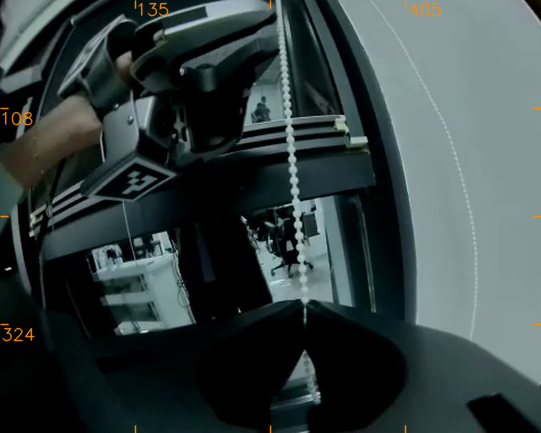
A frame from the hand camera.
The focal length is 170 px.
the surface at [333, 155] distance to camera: 26.3 centimetres.
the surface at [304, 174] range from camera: 26.3 centimetres.
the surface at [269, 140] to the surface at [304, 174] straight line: 7.5 centimetres.
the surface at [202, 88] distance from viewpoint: 11.6 centimetres.
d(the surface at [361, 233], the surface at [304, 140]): 24.5 centimetres.
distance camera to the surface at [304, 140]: 25.2 centimetres.
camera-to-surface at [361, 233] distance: 35.2 centimetres.
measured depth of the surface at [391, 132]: 22.0 centimetres.
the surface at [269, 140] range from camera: 25.3 centimetres.
